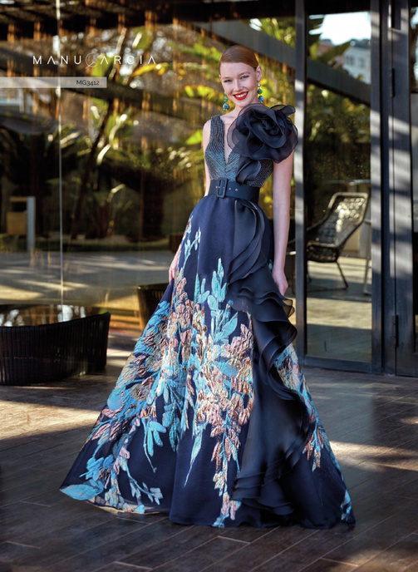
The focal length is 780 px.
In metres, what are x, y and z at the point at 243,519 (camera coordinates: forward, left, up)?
(2.64, -0.12, -0.79)

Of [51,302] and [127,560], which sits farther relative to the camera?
[51,302]

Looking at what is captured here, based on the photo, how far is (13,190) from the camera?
7.00 meters

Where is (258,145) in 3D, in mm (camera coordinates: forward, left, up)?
(2758, -174, 498)

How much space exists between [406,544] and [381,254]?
299cm

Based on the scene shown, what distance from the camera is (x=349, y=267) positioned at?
5.50 metres

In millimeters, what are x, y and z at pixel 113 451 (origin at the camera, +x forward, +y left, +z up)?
(2928, 361, -623)

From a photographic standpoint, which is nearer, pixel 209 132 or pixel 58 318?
pixel 209 132

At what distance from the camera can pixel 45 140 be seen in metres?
6.82

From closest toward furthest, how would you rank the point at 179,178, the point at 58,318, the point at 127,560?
the point at 127,560
the point at 58,318
the point at 179,178

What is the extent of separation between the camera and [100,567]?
2.32 meters

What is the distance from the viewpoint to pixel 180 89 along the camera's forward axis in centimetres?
638

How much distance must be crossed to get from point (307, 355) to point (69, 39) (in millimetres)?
3355

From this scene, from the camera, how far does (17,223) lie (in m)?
7.01

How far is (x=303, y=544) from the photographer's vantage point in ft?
8.16

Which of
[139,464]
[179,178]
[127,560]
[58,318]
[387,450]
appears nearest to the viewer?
[127,560]

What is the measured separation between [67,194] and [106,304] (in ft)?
3.38

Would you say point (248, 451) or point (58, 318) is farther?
point (58, 318)

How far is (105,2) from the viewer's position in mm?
6535

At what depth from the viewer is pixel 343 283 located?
18.1 ft

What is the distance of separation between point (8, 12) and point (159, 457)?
17.2 feet

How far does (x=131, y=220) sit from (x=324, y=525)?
444 centimetres

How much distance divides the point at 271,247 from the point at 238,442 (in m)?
0.71
